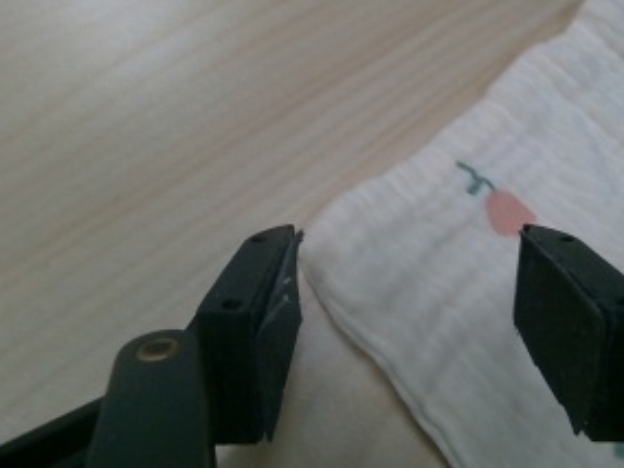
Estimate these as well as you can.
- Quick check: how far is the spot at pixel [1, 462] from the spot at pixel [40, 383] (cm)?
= 5.7
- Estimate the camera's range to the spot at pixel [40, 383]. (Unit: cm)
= 11.2
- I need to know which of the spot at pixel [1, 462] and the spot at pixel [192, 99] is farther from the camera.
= spot at pixel [192, 99]
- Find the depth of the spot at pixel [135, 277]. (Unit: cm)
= 12.3
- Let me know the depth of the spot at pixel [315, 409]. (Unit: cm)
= 11.0
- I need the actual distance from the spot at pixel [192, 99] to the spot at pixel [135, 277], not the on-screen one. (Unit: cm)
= 5.8
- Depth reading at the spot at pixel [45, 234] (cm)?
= 12.8
